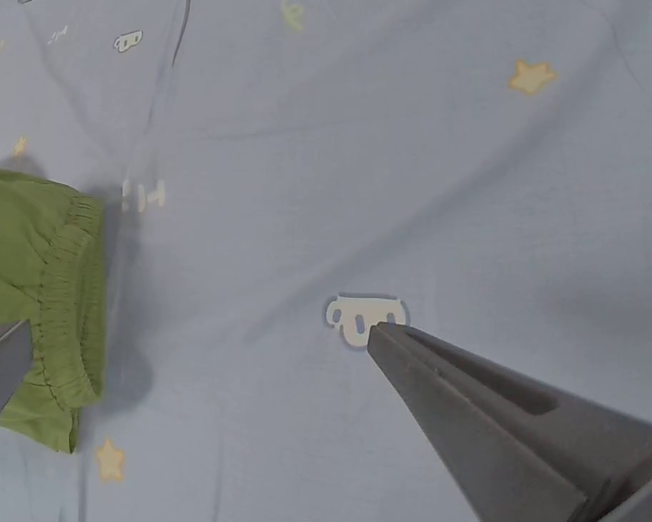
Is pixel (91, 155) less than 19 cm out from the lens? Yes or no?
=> No
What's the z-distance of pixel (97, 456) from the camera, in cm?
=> 27.5 cm
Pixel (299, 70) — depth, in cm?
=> 29.7 cm
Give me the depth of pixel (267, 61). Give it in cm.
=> 30.7 cm
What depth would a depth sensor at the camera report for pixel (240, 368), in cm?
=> 26.5 cm
